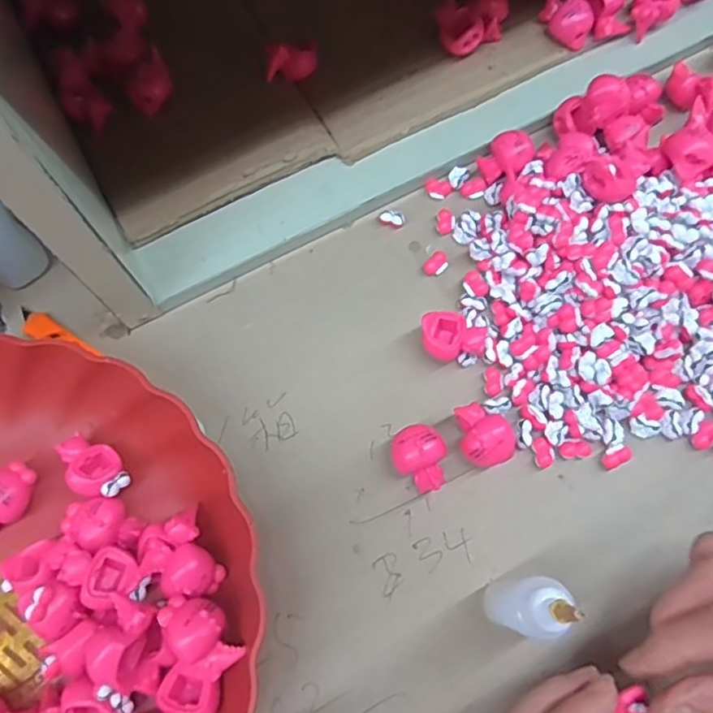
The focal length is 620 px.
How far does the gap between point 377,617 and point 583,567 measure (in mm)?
101

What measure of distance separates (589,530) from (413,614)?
9.4 cm

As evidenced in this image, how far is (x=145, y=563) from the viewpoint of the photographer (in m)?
0.27

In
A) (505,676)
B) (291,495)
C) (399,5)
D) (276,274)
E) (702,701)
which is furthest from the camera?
(399,5)

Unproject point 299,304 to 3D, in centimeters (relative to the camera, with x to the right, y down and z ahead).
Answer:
(-3.2, -2.9, 34.6)

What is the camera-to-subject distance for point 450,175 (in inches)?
14.35

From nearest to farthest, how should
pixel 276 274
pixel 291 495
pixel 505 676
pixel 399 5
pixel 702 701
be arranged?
pixel 702 701 < pixel 505 676 < pixel 291 495 < pixel 276 274 < pixel 399 5

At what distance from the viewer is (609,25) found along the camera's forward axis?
370 mm

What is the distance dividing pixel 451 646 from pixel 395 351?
14.6 cm

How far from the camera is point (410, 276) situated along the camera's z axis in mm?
348

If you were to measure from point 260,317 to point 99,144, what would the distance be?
0.478 ft

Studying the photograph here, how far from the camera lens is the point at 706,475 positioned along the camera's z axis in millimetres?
303

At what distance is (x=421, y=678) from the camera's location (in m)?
0.28

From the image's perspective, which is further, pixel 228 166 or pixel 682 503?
pixel 228 166

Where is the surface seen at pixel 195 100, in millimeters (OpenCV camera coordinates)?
(-99, -157, 378)

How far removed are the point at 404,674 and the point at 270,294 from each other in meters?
0.20

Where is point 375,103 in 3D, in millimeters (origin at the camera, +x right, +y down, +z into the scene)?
(12, -152, 373)

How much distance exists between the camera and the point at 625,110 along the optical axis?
1.168 ft

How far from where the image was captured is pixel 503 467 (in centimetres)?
30.7

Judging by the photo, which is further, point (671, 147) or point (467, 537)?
point (671, 147)

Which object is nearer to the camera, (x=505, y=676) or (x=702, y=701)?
(x=702, y=701)

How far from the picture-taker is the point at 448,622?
28.4cm

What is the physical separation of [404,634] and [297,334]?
160 millimetres
